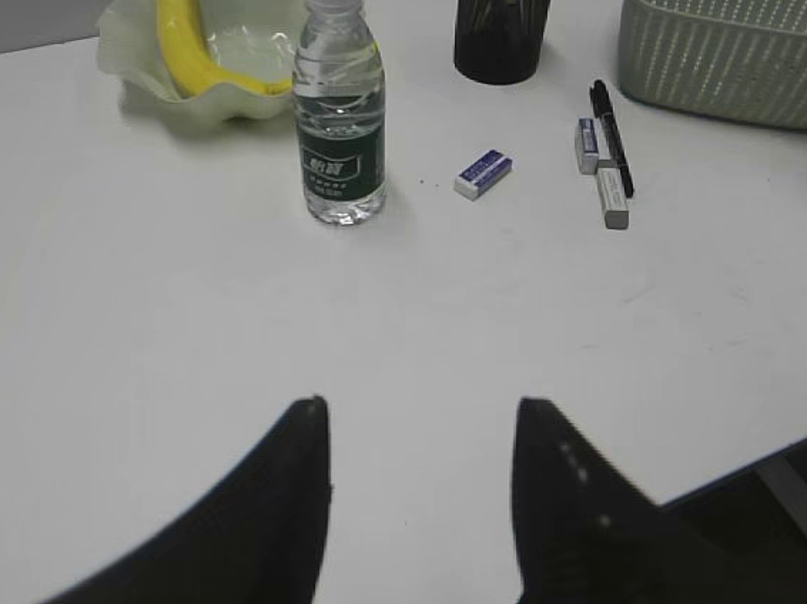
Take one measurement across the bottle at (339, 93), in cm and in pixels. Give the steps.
Real size ≈ 5.6 cm
Edges: (293, 93), (385, 93)
Size in pixels = 385 - 293 = 92 px
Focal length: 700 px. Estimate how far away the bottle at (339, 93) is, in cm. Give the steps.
Depth = focal length × real size / size in pixels = 700 × 5.6 / 92 = 42.6 cm
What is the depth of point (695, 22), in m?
0.53
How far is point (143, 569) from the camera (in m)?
0.07
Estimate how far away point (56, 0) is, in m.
0.61
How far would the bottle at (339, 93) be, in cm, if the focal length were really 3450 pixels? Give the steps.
Depth = focal length × real size / size in pixels = 3450 × 5.6 / 92 = 210.0 cm
